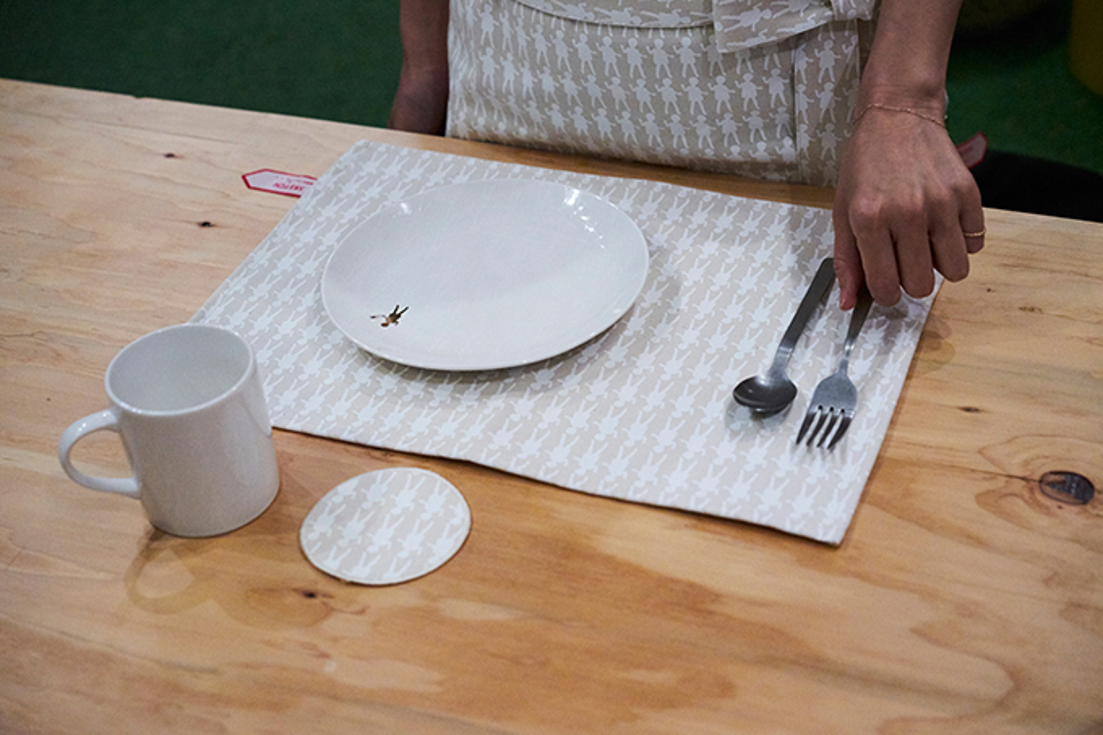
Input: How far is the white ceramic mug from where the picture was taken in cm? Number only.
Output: 79.6
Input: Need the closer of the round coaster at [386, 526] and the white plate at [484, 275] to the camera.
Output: round coaster
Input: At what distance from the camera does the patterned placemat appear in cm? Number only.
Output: 93.5
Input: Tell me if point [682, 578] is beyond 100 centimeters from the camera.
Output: Nope.
